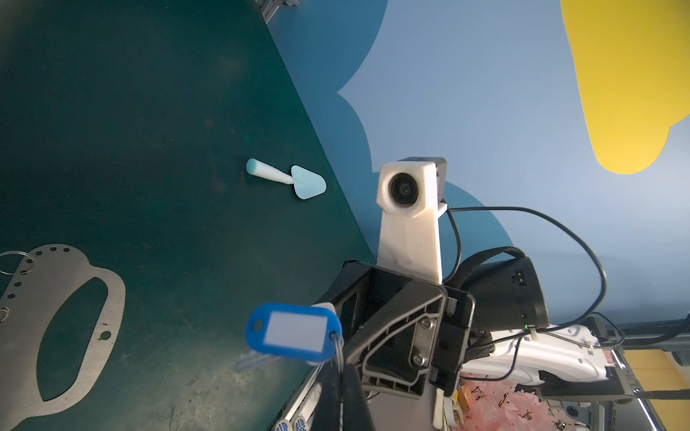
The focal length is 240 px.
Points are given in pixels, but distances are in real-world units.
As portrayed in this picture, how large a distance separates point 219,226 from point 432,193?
1.060 feet

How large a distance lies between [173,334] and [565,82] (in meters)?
0.72

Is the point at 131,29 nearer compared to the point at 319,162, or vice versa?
the point at 131,29

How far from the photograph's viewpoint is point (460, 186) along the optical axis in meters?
0.58

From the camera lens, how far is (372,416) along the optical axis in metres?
0.50

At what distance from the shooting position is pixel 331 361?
0.376ft

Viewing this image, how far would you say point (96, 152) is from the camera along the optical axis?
27.5 centimetres

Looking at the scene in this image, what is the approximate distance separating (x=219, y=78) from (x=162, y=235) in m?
0.30

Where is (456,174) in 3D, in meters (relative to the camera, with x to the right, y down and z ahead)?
(0.278, -0.142, 0.570)

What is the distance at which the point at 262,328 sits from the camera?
0.12m

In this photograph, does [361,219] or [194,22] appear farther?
[361,219]

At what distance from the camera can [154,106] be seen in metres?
0.34

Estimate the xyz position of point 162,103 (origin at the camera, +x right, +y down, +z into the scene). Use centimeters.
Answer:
(-25.4, -18.2, 34.6)

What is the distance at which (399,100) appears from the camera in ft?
1.86

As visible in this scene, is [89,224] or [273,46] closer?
[89,224]

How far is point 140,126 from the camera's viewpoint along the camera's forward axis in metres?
0.32

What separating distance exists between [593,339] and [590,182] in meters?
0.30

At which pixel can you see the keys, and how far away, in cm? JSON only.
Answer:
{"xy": [295, 332], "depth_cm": 11.8}
